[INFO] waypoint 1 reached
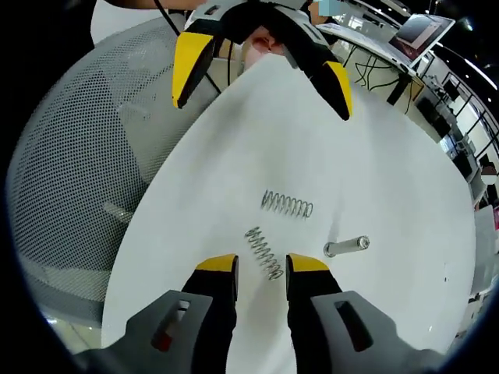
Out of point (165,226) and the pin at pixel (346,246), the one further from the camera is point (165,226).
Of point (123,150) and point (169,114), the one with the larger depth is point (169,114).
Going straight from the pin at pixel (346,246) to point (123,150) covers 0.257 m.
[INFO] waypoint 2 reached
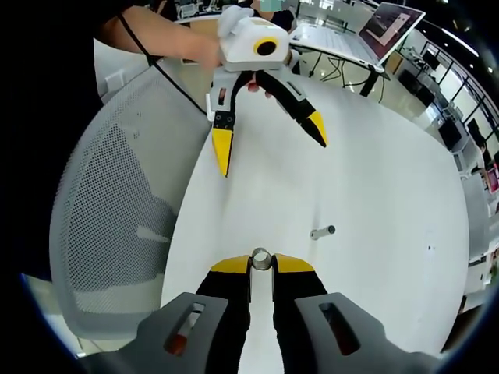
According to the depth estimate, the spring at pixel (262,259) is 0.118 m from the camera.
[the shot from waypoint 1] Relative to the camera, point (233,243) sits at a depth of 0.148 m.
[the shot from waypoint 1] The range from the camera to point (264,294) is 0.129 m.
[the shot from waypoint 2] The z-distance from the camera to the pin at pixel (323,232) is 0.198 m.
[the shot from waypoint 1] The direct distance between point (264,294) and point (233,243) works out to 0.057 m.
